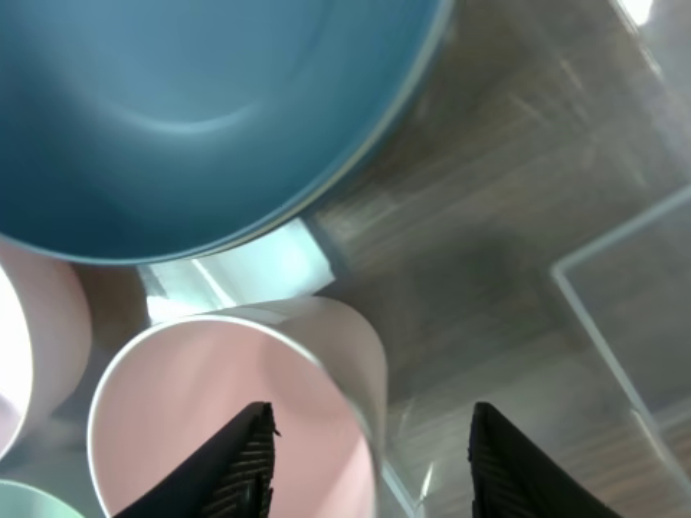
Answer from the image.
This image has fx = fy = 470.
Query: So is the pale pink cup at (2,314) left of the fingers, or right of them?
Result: Left
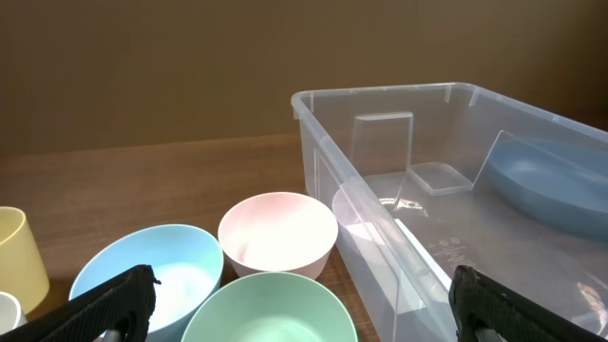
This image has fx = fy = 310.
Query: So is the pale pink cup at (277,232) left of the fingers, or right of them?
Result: Left
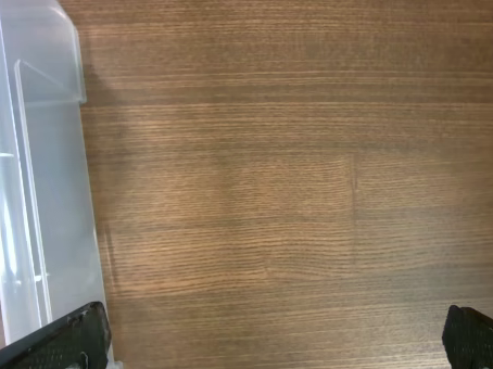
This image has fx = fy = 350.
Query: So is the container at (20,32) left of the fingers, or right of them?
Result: Left
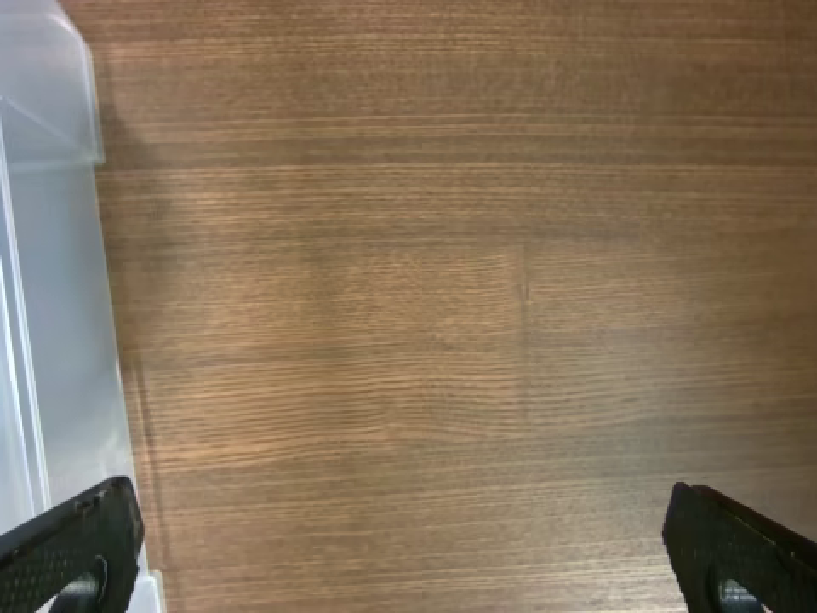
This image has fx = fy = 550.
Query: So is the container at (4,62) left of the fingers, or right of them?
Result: Left
